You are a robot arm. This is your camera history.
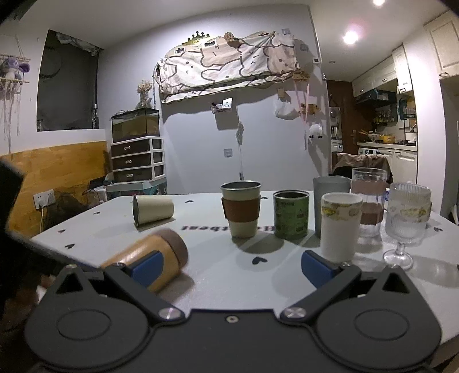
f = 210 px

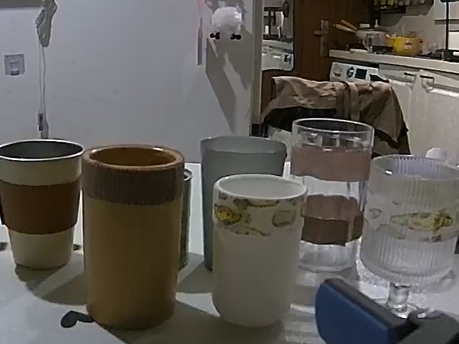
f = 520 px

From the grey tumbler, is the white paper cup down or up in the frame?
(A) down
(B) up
A
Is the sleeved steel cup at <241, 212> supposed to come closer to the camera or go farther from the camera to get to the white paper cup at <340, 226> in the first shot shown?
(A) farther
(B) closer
B
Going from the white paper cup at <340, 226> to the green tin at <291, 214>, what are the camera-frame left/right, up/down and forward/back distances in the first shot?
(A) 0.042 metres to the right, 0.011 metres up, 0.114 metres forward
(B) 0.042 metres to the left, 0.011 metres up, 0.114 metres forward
B
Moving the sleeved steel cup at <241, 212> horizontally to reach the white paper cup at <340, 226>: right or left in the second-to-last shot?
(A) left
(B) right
B
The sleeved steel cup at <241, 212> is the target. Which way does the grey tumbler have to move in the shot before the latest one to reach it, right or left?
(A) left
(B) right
A
